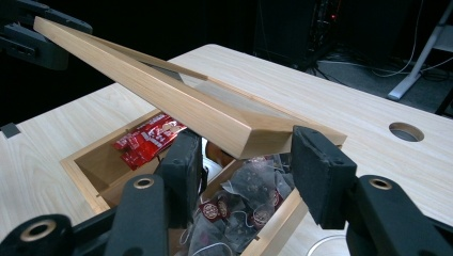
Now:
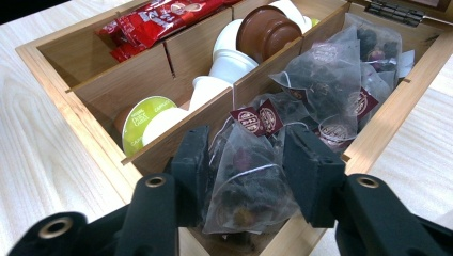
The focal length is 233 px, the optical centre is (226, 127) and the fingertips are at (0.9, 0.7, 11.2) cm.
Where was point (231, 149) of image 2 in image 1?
[198, 232]
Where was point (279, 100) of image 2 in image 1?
[229, 196]
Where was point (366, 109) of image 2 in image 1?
[278, 203]
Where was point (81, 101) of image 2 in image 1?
[107, 203]
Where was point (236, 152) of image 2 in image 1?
[200, 234]
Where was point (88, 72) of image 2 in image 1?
[103, 169]
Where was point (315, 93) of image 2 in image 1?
[250, 191]
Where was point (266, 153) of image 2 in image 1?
[217, 234]
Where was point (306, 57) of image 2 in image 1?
[245, 167]
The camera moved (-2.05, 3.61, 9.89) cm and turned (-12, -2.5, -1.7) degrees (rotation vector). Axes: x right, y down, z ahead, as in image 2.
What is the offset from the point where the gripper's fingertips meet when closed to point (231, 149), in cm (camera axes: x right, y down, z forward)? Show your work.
Match in image 1: (198, 232)
Lens distortion: small
Without the rotation = (198, 232) rotated by (12, 2.5, 1.7) degrees = (208, 177)
Parallax in y = 177 − 149 = 28 px
Pixels from centre = 177 − 127 = 50 px
Depth = (focal length × move down − pixels from centre × move ahead) ÷ parallax = (233 × 3.61 − 50 × 9.89) ÷ 28 = (841.13 − 494.5) ÷ 28 = 346.63 ÷ 28 = 12.4 cm
Right of the camera = (x − centre x) × depth ÷ focal length = (231 − 226) × 12.4 ÷ 233 = 0.3 cm
Down from the camera = (y − centre y) × depth ÷ focal length = (149 − 127) × 12.4 ÷ 233 = 1.2 cm
Offset = (right, down, depth) − fingertips = (0.3, 1.2, 12.4) − (0.9, 0.7, 11.2) = (-0.6, 0.5, 1.2) cm
Is that point where the fingertips would close? maybe
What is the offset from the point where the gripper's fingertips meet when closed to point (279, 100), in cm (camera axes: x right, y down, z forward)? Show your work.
Match in image 1: (229, 196)
Lens distortion: small
Without the rotation = (229, 196) rotated by (12, 2.5, 1.7) degrees = (238, 146)
Parallax in y = 146 − 100 = 46 px
Pixels from centre = 146 − 127 = 19 px
Depth = (focal length × move down − pixels from centre × move ahead) ÷ parallax = (233 × 3.61 − 19 × 9.89) ÷ 46 = (841.13 − 187.91) ÷ 46 = 653.22 ÷ 46 = 14.2 cm
Right of the camera = (x − centre x) × depth ÷ focal length = (279 − 226) × 14.2 ÷ 233 = 3.2 cm
Down from the camera = (y − centre y) × depth ÷ focal length = (100 − 127) × 14.2 ÷ 233 = -1.6 cm
Offset = (right, down, depth) − fingertips = (3.2, -1.6, 14.2) − (0.9, 0.7, 11.2) = (2.3, -2.3, 3.0) cm
Is that point where the fingertips would close? no
